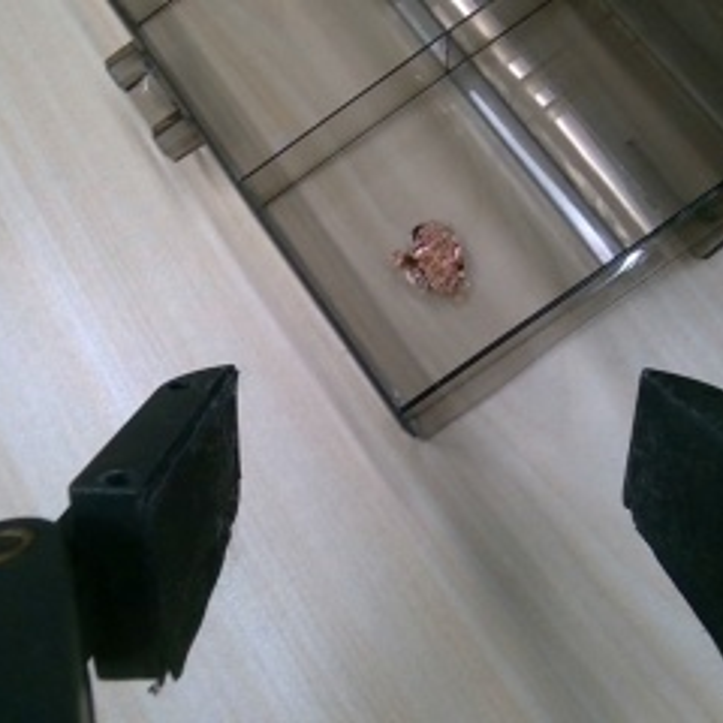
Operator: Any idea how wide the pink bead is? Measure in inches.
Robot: 0.7
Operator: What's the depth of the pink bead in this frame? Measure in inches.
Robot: 6.9
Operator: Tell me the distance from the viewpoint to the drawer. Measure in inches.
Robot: 7.0
